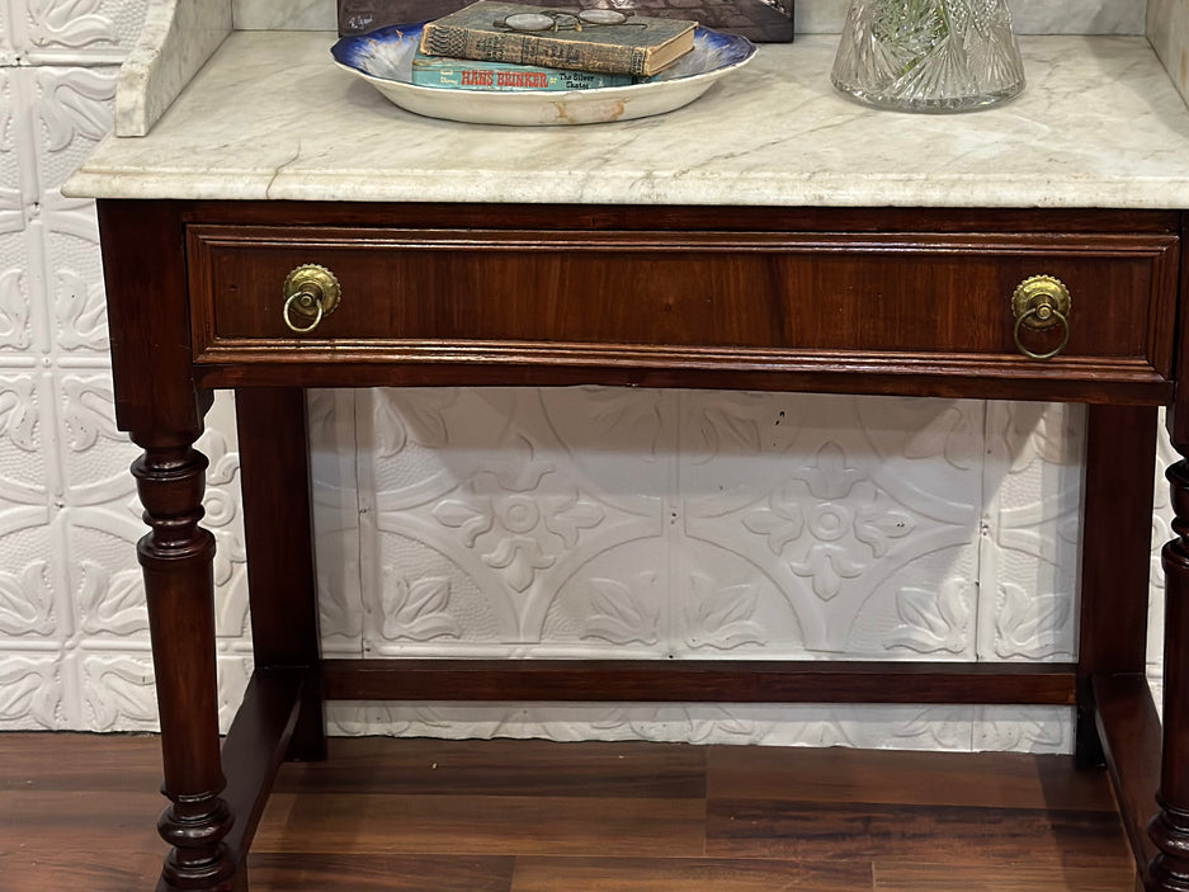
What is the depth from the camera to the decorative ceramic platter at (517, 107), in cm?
163.7
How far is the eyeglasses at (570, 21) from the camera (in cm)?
174.0
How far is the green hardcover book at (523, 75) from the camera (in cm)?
165.4
